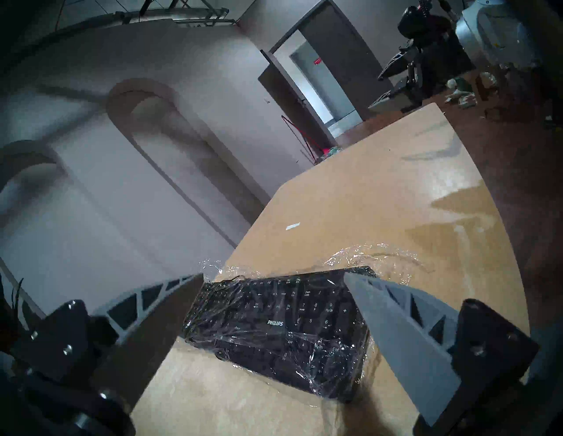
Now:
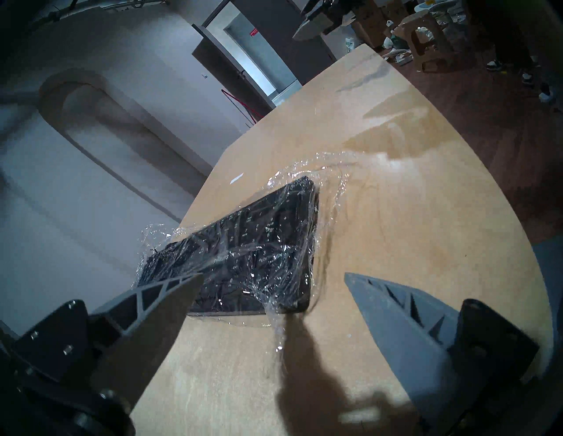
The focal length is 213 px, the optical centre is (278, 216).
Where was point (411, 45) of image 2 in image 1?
[475, 89]
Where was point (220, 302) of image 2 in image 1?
[272, 371]
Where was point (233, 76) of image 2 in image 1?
[293, 102]
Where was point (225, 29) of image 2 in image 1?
[291, 56]
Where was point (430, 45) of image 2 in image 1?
[494, 91]
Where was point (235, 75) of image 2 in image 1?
[296, 103]
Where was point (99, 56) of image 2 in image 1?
[170, 69]
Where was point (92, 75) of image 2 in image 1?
[162, 87]
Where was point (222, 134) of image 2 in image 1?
[276, 158]
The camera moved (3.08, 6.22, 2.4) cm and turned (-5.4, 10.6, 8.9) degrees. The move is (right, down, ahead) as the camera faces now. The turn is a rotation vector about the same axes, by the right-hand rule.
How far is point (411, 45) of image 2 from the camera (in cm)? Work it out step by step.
Same point in image 1: (475, 89)
Lens distortion: too large to triangulate
Depth ~ 147.0 cm
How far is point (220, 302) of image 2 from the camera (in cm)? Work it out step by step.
Same point in image 1: (272, 371)
Lens distortion: too large to triangulate
Depth ~ 20.5 cm
